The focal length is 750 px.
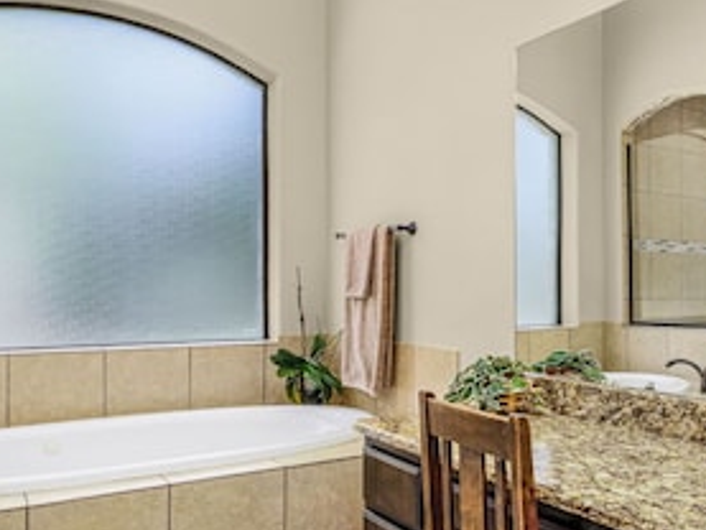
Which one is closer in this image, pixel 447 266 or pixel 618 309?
pixel 618 309

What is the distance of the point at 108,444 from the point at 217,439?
42 cm

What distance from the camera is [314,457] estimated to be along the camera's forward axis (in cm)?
263

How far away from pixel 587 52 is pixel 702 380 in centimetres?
100

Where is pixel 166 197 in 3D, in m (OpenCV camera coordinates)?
(-0.82, -0.31, 3.67)

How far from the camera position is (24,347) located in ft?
11.1

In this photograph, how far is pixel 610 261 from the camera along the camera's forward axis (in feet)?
6.80

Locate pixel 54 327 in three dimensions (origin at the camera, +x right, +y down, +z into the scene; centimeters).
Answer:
(-120, 26, 343)

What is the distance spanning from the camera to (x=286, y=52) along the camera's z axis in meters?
3.78

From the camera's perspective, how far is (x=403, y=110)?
3.11 m

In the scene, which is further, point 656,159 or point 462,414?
point 656,159

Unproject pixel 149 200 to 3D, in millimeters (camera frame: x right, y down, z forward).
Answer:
(-883, -293, 3633)

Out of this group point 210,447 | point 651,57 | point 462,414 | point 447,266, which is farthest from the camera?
point 210,447

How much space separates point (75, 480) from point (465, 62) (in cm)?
185

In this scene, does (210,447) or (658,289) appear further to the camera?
(210,447)

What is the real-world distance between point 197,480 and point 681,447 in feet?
4.88

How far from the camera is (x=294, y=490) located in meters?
2.54

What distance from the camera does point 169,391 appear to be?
352 centimetres

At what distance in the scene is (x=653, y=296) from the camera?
6.36ft

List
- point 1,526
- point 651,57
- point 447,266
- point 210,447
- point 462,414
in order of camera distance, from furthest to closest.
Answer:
point 210,447, point 447,266, point 1,526, point 651,57, point 462,414

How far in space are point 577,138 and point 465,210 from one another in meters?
0.59

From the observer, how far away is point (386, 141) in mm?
3258

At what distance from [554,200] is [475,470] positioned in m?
1.13
